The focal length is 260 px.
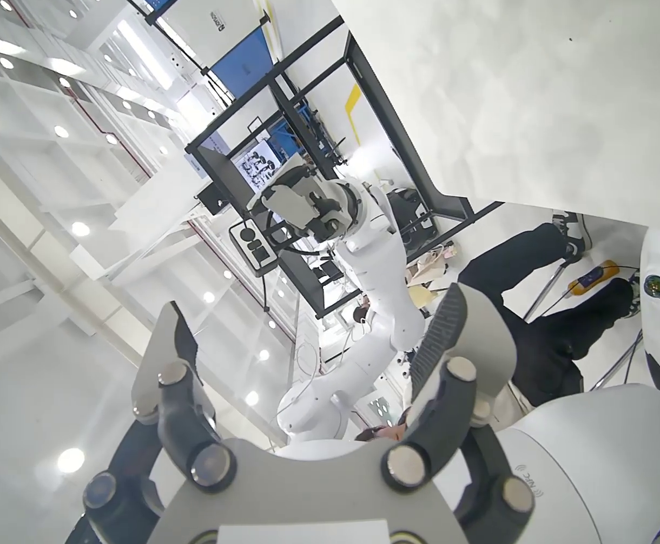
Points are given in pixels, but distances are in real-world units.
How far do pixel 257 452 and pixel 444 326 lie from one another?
0.227 ft

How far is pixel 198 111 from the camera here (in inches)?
177.73

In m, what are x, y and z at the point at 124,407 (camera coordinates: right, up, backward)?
(-1.842, -1.226, -2.138)

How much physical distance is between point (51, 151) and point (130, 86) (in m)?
2.051

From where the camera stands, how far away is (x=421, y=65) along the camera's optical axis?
0.341 meters

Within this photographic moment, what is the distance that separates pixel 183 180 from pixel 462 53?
327.4 cm

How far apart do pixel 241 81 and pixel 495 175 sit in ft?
17.108

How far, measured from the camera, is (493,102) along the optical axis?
0.898 feet

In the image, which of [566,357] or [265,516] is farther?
[566,357]

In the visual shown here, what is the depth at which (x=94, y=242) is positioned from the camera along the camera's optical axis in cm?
240.4

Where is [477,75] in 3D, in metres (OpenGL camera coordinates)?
(0.159, 0.211, -0.268)

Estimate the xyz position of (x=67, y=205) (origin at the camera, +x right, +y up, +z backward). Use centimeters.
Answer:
(-272.8, 69.3, -242.9)

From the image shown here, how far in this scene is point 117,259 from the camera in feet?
8.211

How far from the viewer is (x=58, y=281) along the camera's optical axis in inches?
86.68

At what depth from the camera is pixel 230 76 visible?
401.8 cm

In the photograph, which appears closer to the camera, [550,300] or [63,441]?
[550,300]

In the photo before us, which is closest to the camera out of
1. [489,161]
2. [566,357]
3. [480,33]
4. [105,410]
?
[480,33]

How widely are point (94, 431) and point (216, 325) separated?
173.2 centimetres

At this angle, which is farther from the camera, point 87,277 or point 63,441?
point 87,277

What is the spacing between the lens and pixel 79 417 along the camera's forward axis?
5.985ft

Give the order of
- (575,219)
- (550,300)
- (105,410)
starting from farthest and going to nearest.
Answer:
(105,410) > (550,300) > (575,219)

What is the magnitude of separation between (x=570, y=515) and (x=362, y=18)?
2.282 ft

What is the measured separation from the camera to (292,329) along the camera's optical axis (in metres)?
4.885
